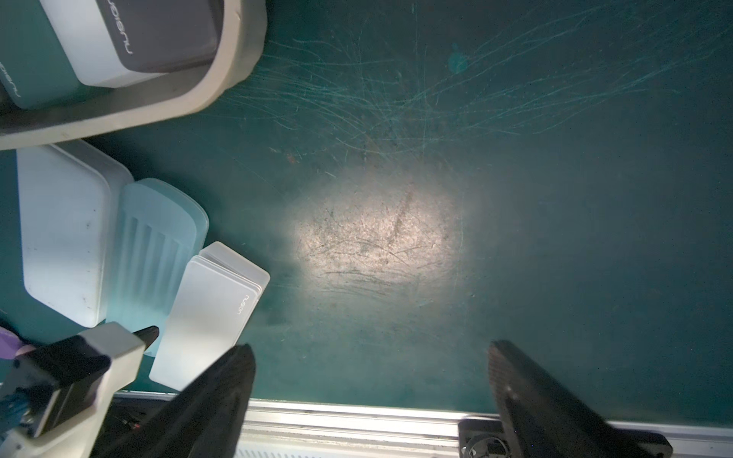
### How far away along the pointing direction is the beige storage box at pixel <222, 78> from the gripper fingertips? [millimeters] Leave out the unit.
92

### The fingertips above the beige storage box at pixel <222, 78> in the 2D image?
no

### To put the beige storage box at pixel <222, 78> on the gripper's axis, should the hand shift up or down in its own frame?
up

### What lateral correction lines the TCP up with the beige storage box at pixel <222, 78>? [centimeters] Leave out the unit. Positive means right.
-8

